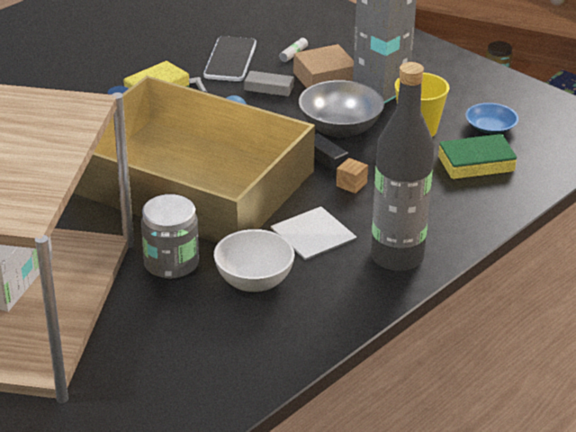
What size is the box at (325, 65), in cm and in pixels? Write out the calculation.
Physical size ≈ 10.6 cm
Opposite edges: (293, 70), (353, 61)
Size in pixels = √((353 - 293)² + (70 - 61)²) = 61 px
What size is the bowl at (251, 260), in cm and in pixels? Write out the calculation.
Physical size ≈ 10.6 cm
Opposite edges: (215, 260), (292, 260)
Size in pixels = 292 - 215 = 77 px
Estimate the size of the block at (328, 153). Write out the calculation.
Physical size ≈ 5.6 cm
Opposite edges: (314, 144), (342, 163)
Size in pixels = √((342 - 314)² + (163 - 144)²) = 34 px
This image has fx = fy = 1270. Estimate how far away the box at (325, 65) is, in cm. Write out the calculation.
Distance = focal length · physical size / size in pixels = 1270 · 10.6 / 61 = 220.7 cm
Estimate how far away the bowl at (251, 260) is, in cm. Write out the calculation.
Distance = focal length · physical size / size in pixels = 1270 · 10.6 / 77 = 174.8 cm
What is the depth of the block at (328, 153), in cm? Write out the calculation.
Distance = focal length · physical size / size in pixels = 1270 · 5.6 / 34 = 209.2 cm
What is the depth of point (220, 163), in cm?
198.0
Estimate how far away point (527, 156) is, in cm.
201.1
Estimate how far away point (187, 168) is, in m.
1.967
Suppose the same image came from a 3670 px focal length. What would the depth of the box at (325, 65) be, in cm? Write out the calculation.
Distance = focal length · physical size / size in pixels = 3670 · 10.6 / 61 = 637.7 cm
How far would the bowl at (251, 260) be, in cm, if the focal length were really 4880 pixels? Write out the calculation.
Distance = focal length · physical size / size in pixels = 4880 · 10.6 / 77 = 671.8 cm
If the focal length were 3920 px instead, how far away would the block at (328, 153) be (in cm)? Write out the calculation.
Distance = focal length · physical size / size in pixels = 3920 · 5.6 / 34 = 645.6 cm
